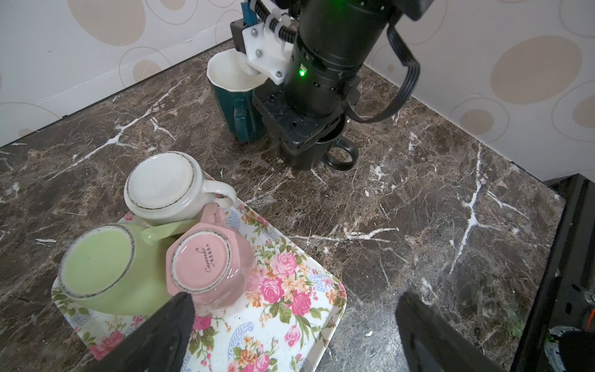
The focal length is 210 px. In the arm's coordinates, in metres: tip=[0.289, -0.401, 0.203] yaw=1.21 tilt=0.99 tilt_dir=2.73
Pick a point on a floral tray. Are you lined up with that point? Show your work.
Floral tray: pixel (289, 322)
Where the gripper would land, going straight down: (285, 309)
Gap right in the picture ≈ 0.007 m
Gap up in the picture ≈ -0.012 m
Picture right, in the arm's axes = (cos(yaw), sin(yaw)) = (cos(1.21), sin(1.21)) = (0.353, 0.936)
Picture up, in the arm's axes = (-sin(yaw), cos(yaw)) = (-0.936, 0.353)
Move = gap right × picture right + gap up × picture up = 0.007 × (0.353, 0.936) + (-0.012) × (-0.936, 0.353) = (0.014, 0.002) m
New position = tip + move = (0.289, -0.401) + (0.014, 0.002) = (0.303, -0.399) m
Distance to move = √(0.014² + 0.002²) = 0.014 m
Lined up (within 0.02 m)? 0.014 < 0.02, so yes
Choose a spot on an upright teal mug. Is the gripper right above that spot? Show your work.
Upright teal mug: pixel (231, 97)
Where the gripper would land, going straight down: (285, 309)
Gap right in the picture ≈ -0.075 m
Gap up in the picture ≈ 0.221 m
Picture right, in the arm's axes = (cos(yaw), sin(yaw)) = (cos(1.21), sin(1.21)) = (0.353, 0.936)
Picture up, in the arm's axes = (-sin(yaw), cos(yaw)) = (-0.936, 0.353)
Move = gap right × picture right + gap up × picture up = -0.075 × (0.353, 0.936) + 0.221 × (-0.936, 0.353) = (-0.233, 0.008) m
New position = tip + move = (0.289, -0.401) + (-0.233, 0.008) = (0.056, -0.393) m
Distance to move = √((-0.233)² + 0.008²) = 0.233 m
Lined up (within 0.02 m)? 0.233 ≥ 0.02, so no
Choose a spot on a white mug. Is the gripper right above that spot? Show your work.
White mug: pixel (160, 186)
Where the gripper would land, going straight down: (285, 309)
Gap right in the picture ≈ -0.140 m
Gap up in the picture ≈ 0.110 m
Picture right, in the arm's axes = (cos(yaw), sin(yaw)) = (cos(1.21), sin(1.21)) = (0.353, 0.936)
Picture up, in the arm's axes = (-sin(yaw), cos(yaw)) = (-0.936, 0.353)
Move = gap right × picture right + gap up × picture up = -0.140 × (0.353, 0.936) + 0.110 × (-0.936, 0.353) = (-0.152, -0.092) m
New position = tip + move = (0.289, -0.401) + (-0.152, -0.092) = (0.137, -0.493) m
Distance to move = √((-0.152)² + (-0.092)²) = 0.178 m
Lined up (within 0.02 m)? 0.178 ≥ 0.02, so no
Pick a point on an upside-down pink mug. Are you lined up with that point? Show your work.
Upside-down pink mug: pixel (206, 264)
Where the gripper would land, going straight down: (285, 309)
Gap right in the picture ≈ -0.068 m
Gap up in the picture ≈ 0.029 m
Picture right, in the arm's axes = (cos(yaw), sin(yaw)) = (cos(1.21), sin(1.21)) = (0.353, 0.936)
Picture up, in the arm's axes = (-sin(yaw), cos(yaw)) = (-0.936, 0.353)
Move = gap right × picture right + gap up × picture up = -0.068 × (0.353, 0.936) + 0.029 × (-0.936, 0.353) = (-0.051, -0.053) m
New position = tip + move = (0.289, -0.401) + (-0.051, -0.053) = (0.238, -0.454) m
Distance to move = √((-0.051)² + (-0.053)²) = 0.074 m
Lined up (within 0.02 m)? 0.074 ≥ 0.02, so no
